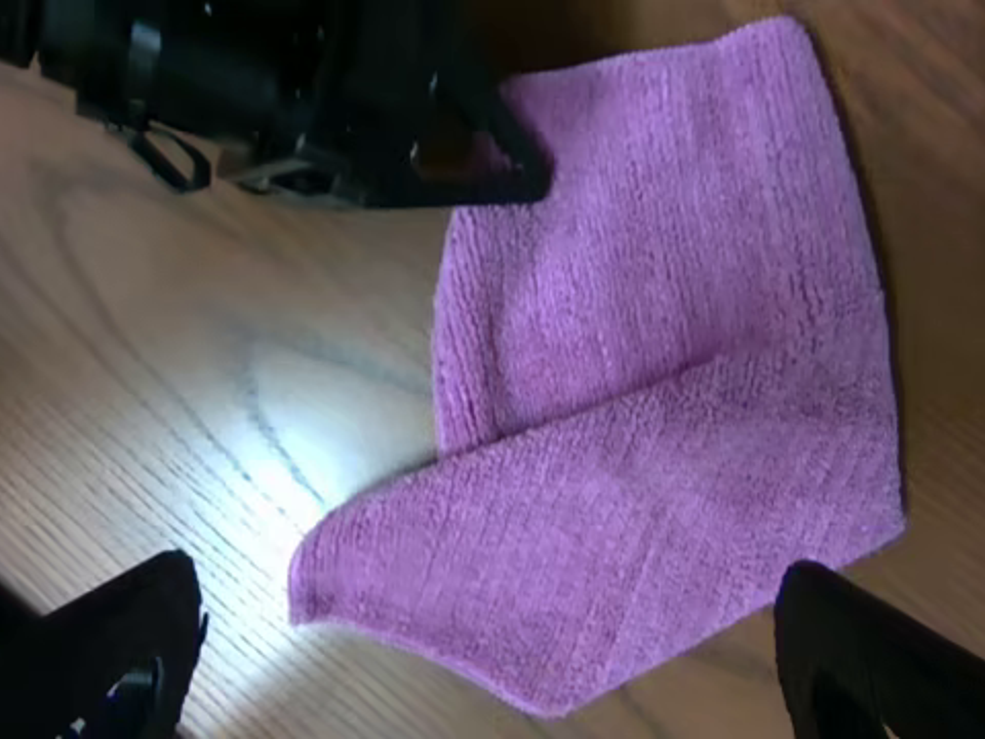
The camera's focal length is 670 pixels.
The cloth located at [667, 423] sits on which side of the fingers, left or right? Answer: My answer: right.
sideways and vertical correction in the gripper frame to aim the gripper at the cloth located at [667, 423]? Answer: It's 7.0 centimeters right and 5.4 centimeters down in the gripper's frame.
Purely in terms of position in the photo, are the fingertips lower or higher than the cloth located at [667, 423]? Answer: The fingertips are lower in the photo.
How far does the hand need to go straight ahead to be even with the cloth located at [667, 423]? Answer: 15.1 centimeters from the fingertips.
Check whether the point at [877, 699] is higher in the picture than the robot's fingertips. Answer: No.
